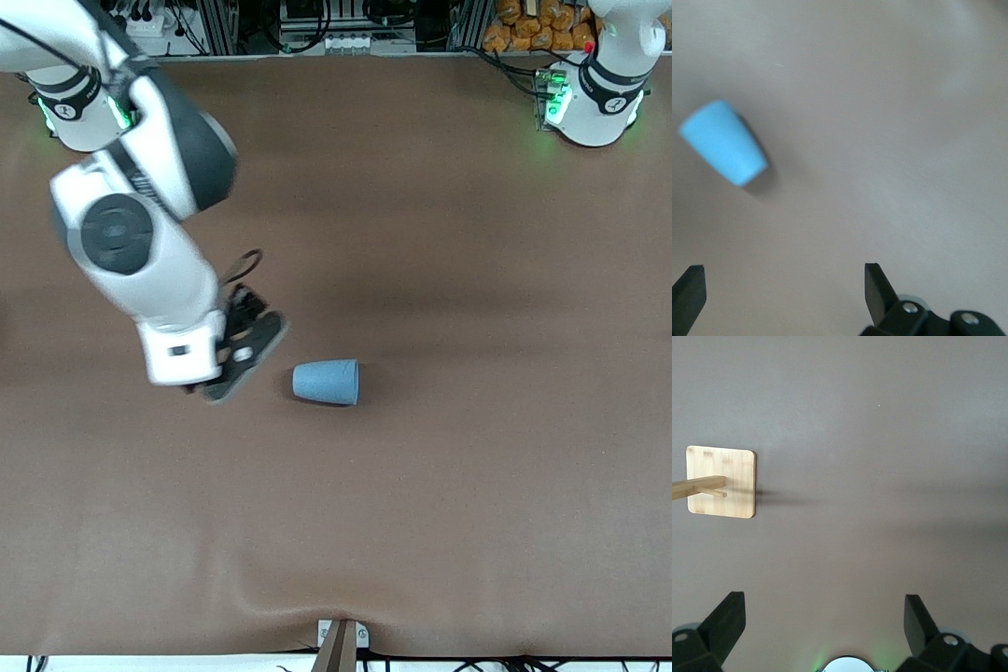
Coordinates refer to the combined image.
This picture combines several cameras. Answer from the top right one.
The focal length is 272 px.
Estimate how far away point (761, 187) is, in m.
0.419
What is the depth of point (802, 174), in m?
0.413
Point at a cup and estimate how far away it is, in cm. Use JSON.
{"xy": [723, 143], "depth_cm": 35.0}
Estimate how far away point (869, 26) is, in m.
0.391
